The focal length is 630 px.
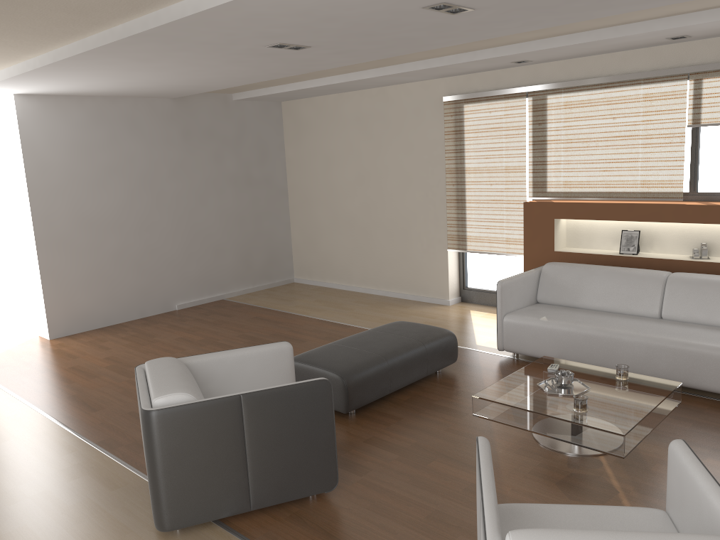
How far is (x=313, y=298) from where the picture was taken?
25.9 feet

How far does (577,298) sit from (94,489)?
3.93 m

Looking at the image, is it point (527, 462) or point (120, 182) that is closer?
point (527, 462)

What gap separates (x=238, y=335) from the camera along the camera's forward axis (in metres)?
6.45

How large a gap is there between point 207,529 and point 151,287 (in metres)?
4.82

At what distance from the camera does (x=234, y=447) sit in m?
3.02

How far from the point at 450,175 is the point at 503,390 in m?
3.54

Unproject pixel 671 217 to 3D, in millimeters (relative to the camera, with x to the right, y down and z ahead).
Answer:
(2629, -447, 5318)

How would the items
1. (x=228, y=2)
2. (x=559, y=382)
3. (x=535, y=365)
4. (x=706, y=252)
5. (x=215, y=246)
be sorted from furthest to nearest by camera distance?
(x=215, y=246) > (x=706, y=252) > (x=535, y=365) > (x=559, y=382) > (x=228, y=2)

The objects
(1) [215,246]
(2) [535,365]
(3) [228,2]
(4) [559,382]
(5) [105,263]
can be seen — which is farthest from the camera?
(1) [215,246]

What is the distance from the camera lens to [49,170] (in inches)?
256

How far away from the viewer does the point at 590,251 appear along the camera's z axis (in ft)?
19.6

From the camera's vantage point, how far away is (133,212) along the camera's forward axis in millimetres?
7195

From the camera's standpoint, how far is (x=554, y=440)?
377cm

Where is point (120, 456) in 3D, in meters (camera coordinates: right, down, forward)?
(-1.47, 1.15, 3.88)

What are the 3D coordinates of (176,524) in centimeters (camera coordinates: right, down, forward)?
(-86, 120, 297)

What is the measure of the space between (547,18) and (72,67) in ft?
11.4

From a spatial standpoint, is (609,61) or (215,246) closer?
(609,61)

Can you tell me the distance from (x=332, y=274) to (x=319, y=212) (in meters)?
0.86

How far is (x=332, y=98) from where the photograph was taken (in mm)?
7923

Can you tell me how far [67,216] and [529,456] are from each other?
17.5ft

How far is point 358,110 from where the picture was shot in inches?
302

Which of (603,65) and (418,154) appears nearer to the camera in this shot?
(603,65)
